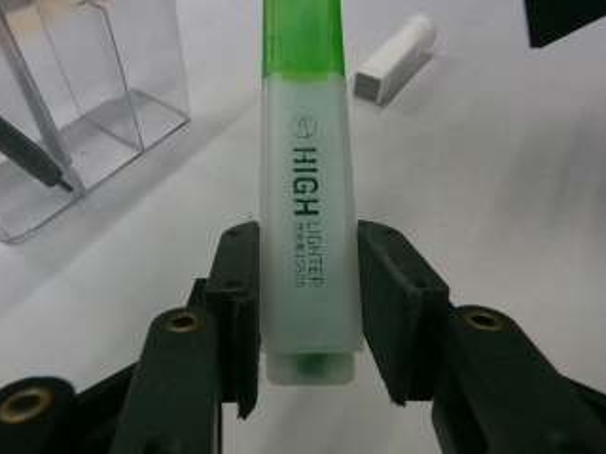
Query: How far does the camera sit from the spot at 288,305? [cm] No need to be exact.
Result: 8 cm.
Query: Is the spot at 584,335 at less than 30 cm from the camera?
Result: Yes.
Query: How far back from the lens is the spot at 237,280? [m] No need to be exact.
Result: 0.07 m.
